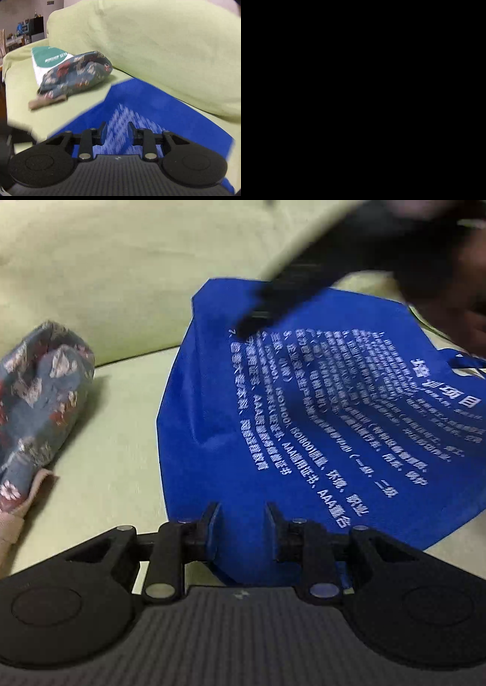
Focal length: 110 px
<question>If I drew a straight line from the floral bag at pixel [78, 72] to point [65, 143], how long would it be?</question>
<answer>0.323 m.</answer>
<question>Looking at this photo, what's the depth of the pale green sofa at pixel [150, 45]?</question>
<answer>0.355 m.</answer>
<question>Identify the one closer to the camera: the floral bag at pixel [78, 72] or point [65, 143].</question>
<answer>Point [65, 143].</answer>
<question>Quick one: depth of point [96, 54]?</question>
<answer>0.386 m.</answer>
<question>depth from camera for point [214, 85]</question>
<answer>0.274 m.</answer>
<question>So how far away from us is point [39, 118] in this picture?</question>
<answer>0.305 m.</answer>
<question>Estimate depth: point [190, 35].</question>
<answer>0.263 m.</answer>
